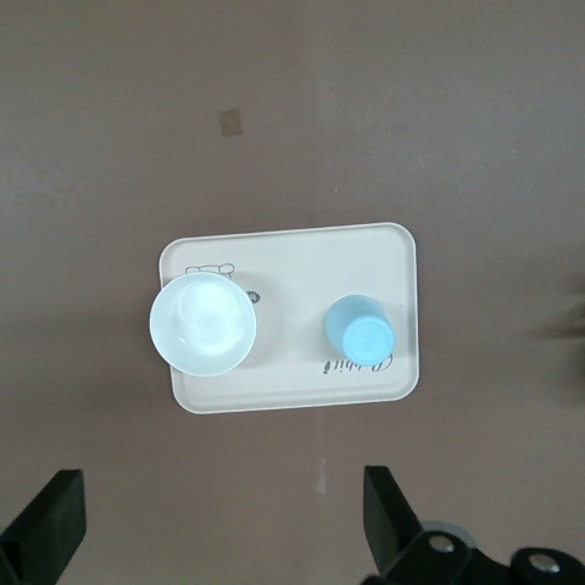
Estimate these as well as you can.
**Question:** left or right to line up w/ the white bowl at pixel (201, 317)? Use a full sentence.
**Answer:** To bring the tool in line with the white bowl at pixel (201, 317), nudge it left.

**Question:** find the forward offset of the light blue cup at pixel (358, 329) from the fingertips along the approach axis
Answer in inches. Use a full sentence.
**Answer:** Looking down the gripper's axis, the fingertips are behind the light blue cup at pixel (358, 329) by 12.8in.

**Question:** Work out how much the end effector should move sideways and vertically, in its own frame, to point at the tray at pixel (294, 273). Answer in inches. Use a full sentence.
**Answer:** Aligning the claw with the tray at pixel (294, 273) in gripper coordinates takes 2.2in right and 2.2in up.

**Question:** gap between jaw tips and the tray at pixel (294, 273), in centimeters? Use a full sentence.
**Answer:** From the fingertips, the distance to the tray at pixel (294, 273) comes to 42.0cm.

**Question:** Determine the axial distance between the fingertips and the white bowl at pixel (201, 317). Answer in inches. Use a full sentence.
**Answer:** Measured along the approach axis, the fingertips are short of the white bowl at pixel (201, 317) by 15.8in.

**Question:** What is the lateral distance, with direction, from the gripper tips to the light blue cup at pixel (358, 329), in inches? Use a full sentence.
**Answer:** Relative to the jaws, the side-to-side position of the light blue cup at pixel (358, 329) is 4.6in right.

